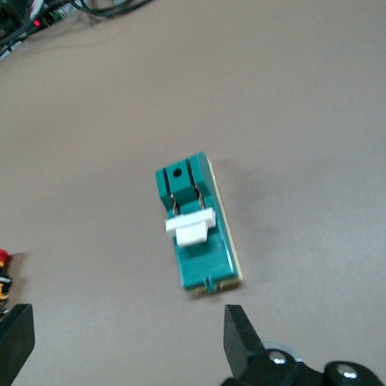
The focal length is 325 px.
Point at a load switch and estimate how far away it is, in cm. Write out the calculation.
Position in the image: (197, 226)
Endpoints: (178, 161), (215, 290)
Apparent size = sqrt((215 - 178)^2 + (290 - 161)^2) = 134 px
True size: about 10.9 cm
Depth = focal length * true size / apparent size = 325 * 10.9 / 134 = 26.4 cm
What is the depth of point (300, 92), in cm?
30.2
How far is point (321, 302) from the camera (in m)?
0.228
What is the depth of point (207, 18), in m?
0.403
